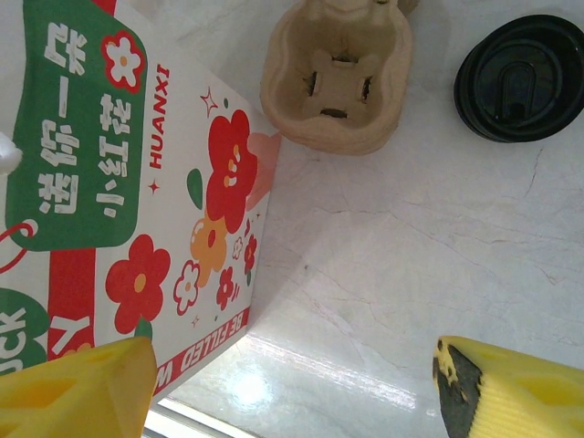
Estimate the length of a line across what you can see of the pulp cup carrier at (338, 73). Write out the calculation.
True size ≈ 10.6 cm
Endpoints: (263, 68), (407, 79)
Size in pixels = √((407 - 263)² + (79 - 68)²) = 144 px
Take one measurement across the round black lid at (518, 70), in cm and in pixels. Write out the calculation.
True size ≈ 8.9 cm
Endpoints: (518, 18), (518, 141)
Size in pixels = 141 - 18 = 123 px
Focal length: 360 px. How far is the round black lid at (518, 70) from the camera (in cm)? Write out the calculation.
Distance from the camera = focal length · true size / size in pixels = 360 · 8.9 / 123 = 26.0 cm
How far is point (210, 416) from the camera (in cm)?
36.8
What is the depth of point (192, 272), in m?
0.225
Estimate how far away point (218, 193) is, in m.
0.245
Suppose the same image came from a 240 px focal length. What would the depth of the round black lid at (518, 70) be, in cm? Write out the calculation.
Distance from the camera = focal length · true size / size in pixels = 240 · 8.9 / 123 = 17.4 cm
